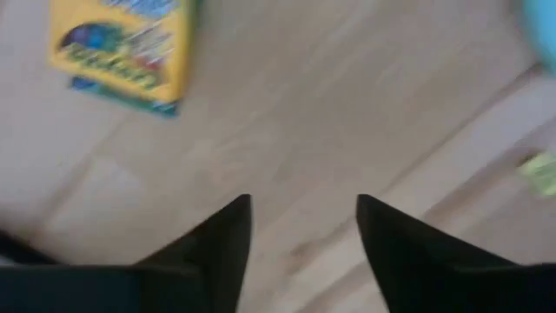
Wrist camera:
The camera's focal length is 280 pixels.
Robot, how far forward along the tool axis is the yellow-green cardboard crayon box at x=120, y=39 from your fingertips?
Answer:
7.4 centimetres
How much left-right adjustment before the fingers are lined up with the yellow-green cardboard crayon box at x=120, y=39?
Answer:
left: 10.1 centimetres
